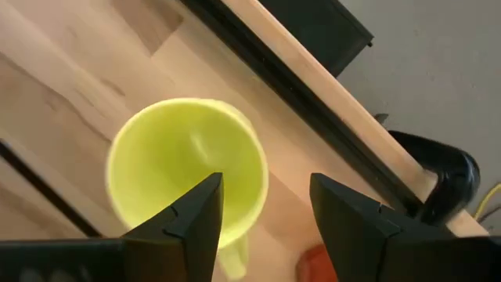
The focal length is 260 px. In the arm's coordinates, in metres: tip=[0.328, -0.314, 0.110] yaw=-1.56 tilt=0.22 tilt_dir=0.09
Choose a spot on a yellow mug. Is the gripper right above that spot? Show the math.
Yellow mug: pixel (186, 169)
Where the gripper would land: (265, 145)
Error right in the image ≈ -0.062 m
Error up in the image ≈ -0.015 m
Image right, in the arm's axes = (cos(yaw), sin(yaw)) = (cos(-1.56), sin(-1.56)) = (0.011, -1.000)
Image up, in the arm's axes = (-sin(yaw), cos(yaw)) = (1.000, 0.011)
Move = error right * image right + error up * image up = -0.062 * (0.011, -1.000) + (-0.015) * (1.000, 0.011) = (-0.016, 0.062) m
New position = tip + move = (0.328, -0.314) + (-0.016, 0.062) = (0.312, -0.252) m
Length of the move = sqrt((-0.016)^2 + 0.062^2) = 0.064 m
Lined up (within 0.02 m)? 0.064 >= 0.02, so no
